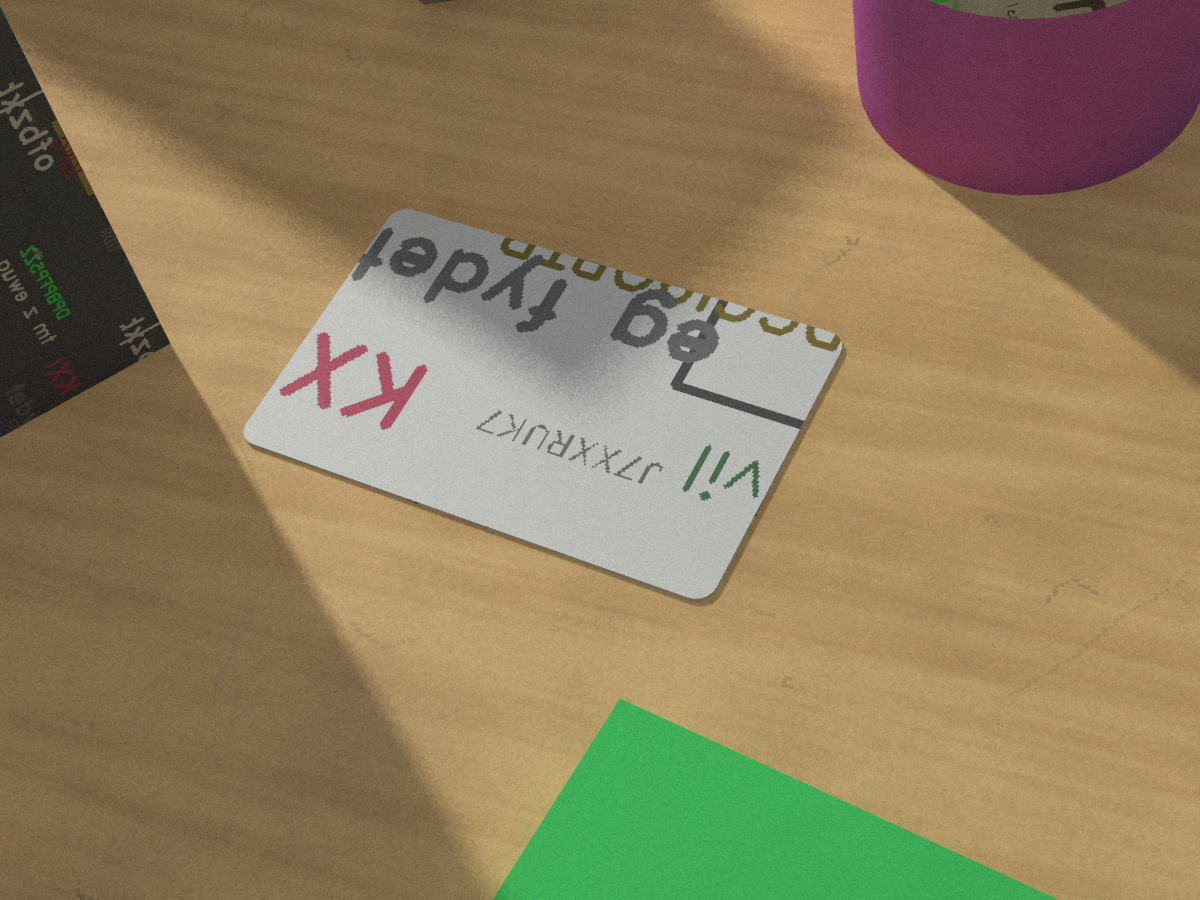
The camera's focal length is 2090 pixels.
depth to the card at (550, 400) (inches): 13.3
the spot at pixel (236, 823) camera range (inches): 11.9
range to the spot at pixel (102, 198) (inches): 15.0
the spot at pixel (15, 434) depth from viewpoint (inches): 13.8
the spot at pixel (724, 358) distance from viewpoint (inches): 13.3
